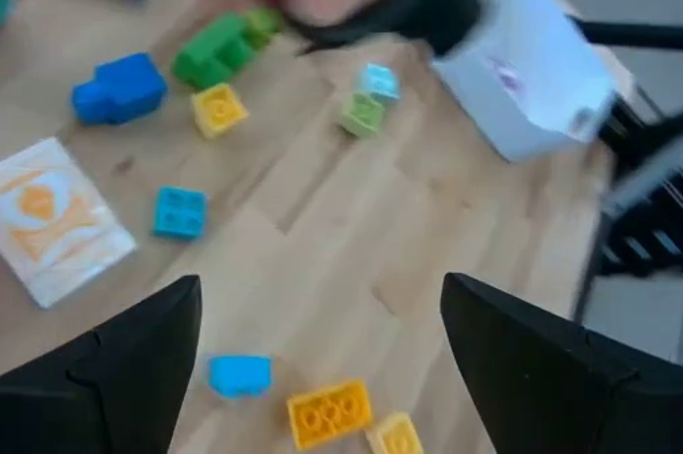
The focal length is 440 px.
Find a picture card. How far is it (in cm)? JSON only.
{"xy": [52, 218], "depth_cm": 27.1}
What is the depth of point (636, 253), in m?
0.693
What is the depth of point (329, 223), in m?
0.380
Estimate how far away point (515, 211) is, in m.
0.488
